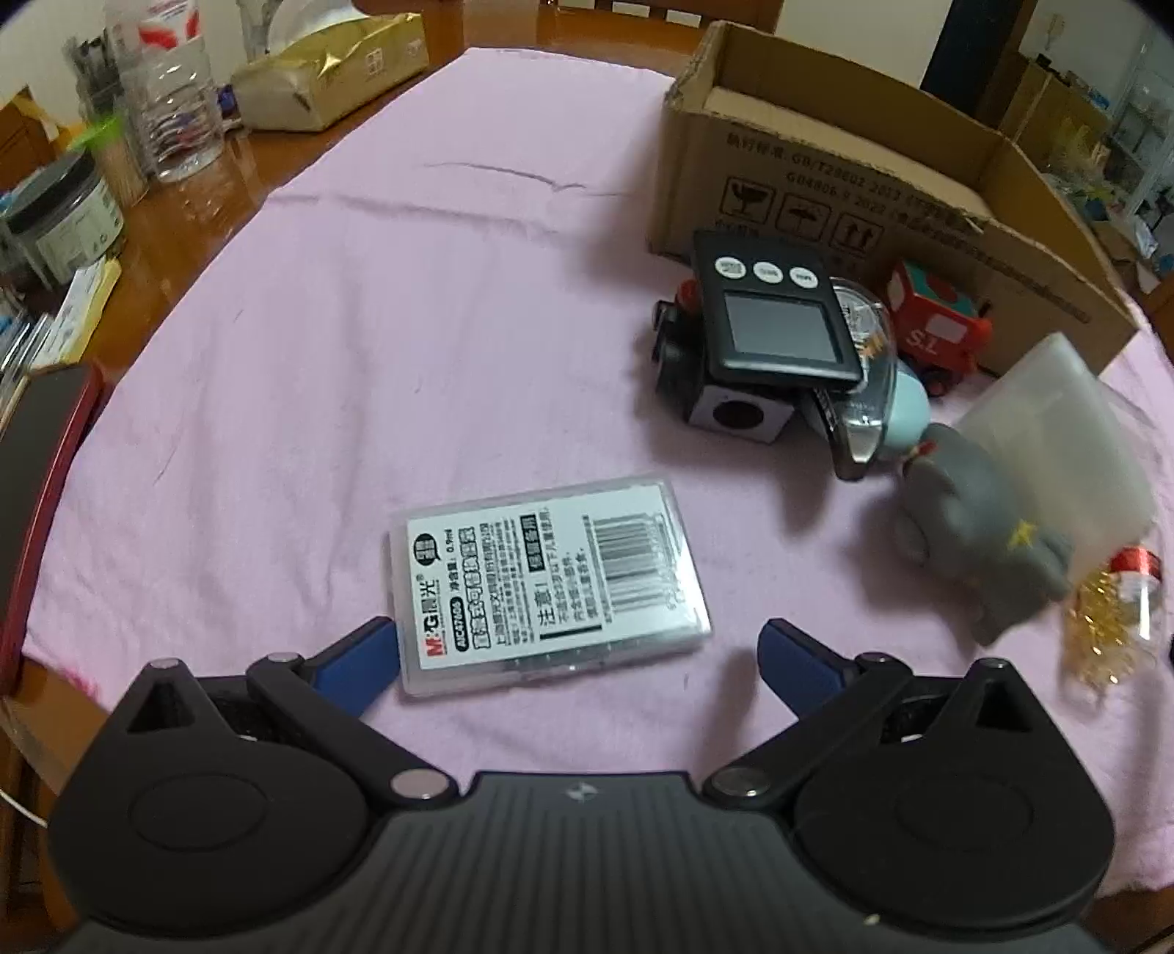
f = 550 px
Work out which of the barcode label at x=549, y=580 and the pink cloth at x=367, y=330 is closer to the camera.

The closer one is the barcode label.

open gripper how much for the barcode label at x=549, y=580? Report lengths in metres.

Maybe 0.047 m.

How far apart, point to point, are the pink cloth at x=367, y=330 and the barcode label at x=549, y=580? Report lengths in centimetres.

Estimated: 12.9 cm.

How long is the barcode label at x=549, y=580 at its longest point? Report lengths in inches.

My estimate is 3.2 in.

